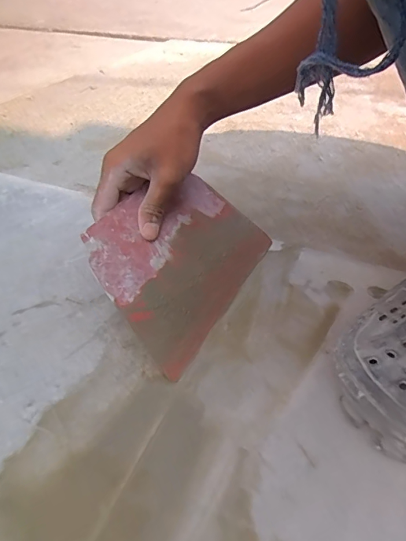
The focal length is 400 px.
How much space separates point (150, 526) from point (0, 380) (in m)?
0.183

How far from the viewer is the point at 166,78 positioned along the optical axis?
3.440 feet

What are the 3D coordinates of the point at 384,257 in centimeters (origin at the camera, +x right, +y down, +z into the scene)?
(20.6, -1.5, 46.0)

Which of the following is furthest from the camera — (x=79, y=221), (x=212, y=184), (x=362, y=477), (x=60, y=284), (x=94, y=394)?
(x=212, y=184)

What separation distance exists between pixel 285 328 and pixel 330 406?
3.35 inches

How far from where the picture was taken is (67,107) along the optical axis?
871mm

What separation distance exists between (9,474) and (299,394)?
0.230 m

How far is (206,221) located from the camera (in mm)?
434

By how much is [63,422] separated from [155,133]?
0.256 meters

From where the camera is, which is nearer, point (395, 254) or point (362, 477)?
point (362, 477)

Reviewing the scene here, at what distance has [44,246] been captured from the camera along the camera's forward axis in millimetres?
491

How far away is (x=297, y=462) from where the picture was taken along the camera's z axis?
29.7 cm

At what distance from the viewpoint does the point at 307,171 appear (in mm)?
627

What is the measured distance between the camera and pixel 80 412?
1.091 feet

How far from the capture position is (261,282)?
16.98 inches

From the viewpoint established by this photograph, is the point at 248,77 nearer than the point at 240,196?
Yes

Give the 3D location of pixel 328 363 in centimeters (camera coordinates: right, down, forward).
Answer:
(11.0, 8.1, 35.6)

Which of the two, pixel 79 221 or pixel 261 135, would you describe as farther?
pixel 261 135

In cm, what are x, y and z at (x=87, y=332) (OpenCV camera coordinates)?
(-11.3, 6.0, 39.2)

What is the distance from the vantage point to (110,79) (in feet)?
3.411

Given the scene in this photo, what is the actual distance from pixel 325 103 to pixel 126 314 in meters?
0.232

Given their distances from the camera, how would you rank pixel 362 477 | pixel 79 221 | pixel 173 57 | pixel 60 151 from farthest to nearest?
pixel 173 57, pixel 60 151, pixel 79 221, pixel 362 477

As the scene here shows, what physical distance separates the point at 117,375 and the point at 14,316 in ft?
0.448
